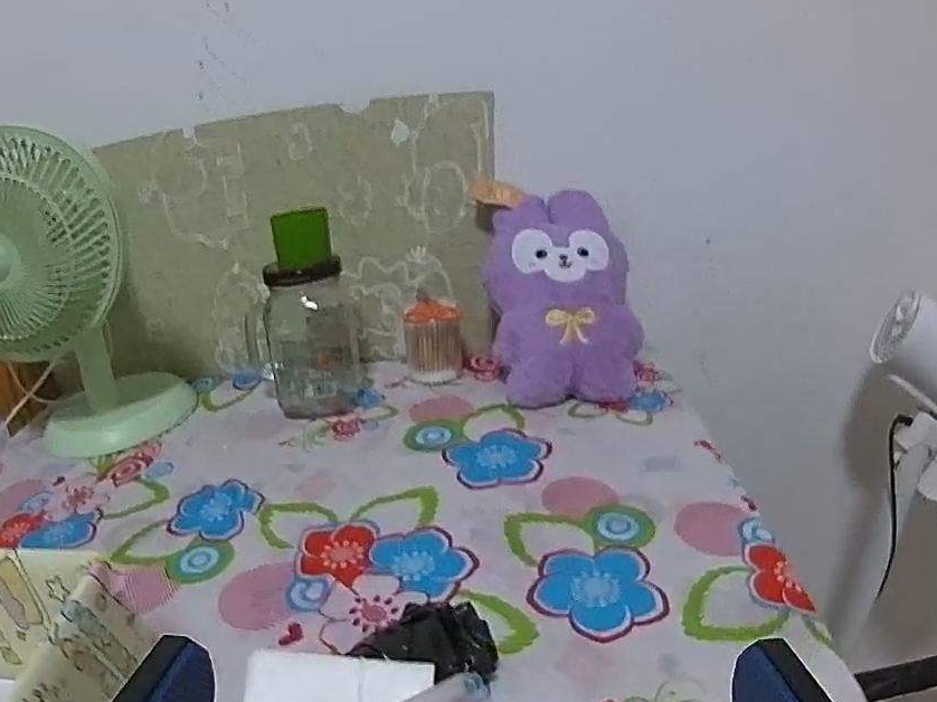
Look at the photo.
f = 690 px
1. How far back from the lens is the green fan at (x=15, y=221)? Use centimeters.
44.7
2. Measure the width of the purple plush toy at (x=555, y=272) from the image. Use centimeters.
12.3
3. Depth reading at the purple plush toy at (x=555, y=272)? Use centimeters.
61.0
